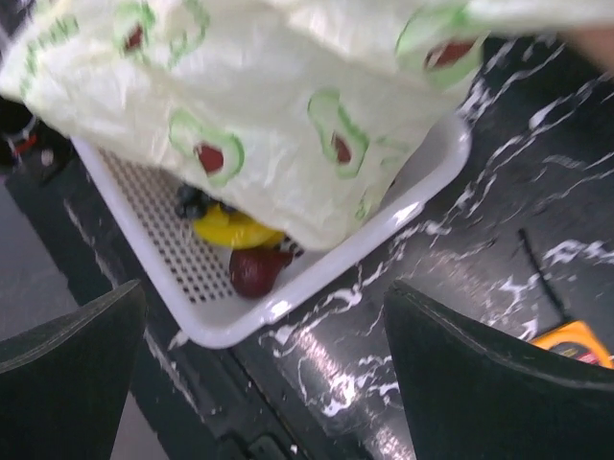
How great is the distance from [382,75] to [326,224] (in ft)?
0.433

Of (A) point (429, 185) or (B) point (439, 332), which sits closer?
(B) point (439, 332)

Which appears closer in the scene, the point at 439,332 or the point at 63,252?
the point at 439,332

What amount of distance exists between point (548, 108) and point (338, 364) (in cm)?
30.3

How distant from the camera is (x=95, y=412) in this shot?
3.92 inches

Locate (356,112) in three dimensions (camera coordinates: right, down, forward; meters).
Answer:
(0.026, -0.064, 0.232)

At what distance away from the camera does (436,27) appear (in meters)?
0.157

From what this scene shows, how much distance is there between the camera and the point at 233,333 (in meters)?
0.315

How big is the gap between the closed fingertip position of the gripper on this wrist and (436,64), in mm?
113

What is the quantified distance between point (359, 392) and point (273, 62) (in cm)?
29.7

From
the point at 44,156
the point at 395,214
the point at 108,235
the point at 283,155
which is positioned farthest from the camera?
the point at 44,156

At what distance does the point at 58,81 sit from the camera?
21.9 centimetres

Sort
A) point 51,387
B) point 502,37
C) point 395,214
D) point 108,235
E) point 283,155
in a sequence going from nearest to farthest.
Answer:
point 51,387, point 283,155, point 395,214, point 502,37, point 108,235

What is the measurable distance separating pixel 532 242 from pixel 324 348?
0.207 meters

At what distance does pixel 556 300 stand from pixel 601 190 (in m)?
0.102

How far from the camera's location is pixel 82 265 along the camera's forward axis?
477mm

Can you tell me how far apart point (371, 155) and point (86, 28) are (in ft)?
0.596

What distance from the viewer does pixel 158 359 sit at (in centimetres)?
43.1

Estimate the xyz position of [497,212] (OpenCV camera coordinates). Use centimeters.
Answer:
(17.0, -1.6, 38.9)

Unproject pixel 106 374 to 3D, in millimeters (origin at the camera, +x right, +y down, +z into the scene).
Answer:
(-54, 39, 106)

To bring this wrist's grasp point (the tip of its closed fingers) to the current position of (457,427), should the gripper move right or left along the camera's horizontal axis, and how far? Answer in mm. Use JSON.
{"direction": "right", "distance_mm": 49}

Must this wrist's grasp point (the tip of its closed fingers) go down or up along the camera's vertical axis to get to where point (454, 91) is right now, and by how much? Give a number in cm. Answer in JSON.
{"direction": "up", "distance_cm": 8.1}

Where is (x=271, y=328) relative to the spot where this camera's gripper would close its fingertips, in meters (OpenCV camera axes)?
(-0.021, 0.078, 0.267)

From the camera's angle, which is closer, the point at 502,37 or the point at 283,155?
the point at 283,155

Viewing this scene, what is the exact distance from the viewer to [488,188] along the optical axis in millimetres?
395

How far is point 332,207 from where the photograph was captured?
29.3 cm

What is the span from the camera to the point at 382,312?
0.395 m
